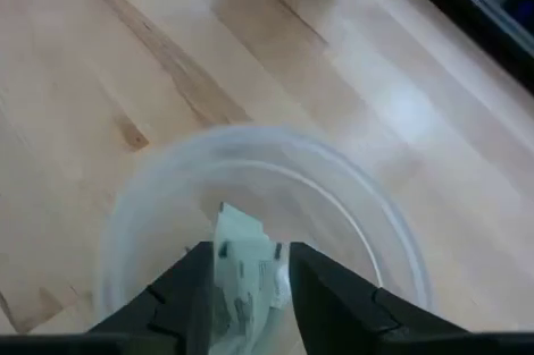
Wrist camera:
How far must the fingertips go to be at the packet at column 242, row 267? Give it in mm. around 12 mm
